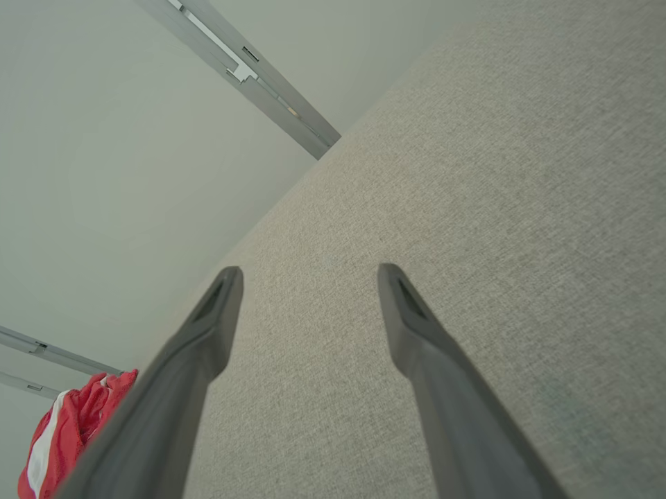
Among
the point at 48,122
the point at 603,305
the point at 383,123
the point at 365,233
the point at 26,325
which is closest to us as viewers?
the point at 603,305

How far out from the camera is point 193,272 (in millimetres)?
886

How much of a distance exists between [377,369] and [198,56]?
2.129ft

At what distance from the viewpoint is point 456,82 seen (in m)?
0.302

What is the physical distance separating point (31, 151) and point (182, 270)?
0.421m

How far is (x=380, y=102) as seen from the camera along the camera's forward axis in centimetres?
41.0

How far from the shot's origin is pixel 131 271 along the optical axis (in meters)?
0.850

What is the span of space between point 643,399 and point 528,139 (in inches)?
5.80

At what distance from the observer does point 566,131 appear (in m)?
0.200

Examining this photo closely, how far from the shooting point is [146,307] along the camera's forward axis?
931 mm

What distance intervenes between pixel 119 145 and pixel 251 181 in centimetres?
28.4

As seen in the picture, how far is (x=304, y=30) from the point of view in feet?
2.026

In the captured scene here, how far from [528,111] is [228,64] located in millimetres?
574

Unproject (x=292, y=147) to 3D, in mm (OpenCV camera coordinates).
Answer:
(-89, -222, 741)

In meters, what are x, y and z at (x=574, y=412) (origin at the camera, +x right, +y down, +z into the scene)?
(0.093, 0.063, 0.138)

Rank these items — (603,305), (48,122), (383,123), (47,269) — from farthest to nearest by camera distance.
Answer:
(47,269)
(48,122)
(383,123)
(603,305)

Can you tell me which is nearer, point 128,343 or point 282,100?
point 282,100

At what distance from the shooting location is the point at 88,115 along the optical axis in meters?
0.620

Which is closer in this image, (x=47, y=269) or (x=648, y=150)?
(x=648, y=150)

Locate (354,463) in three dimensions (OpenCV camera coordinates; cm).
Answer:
(1.2, 11.5, 18.4)

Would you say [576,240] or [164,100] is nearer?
[576,240]

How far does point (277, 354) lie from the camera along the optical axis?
27.0cm

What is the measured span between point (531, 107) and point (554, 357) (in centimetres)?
15.8
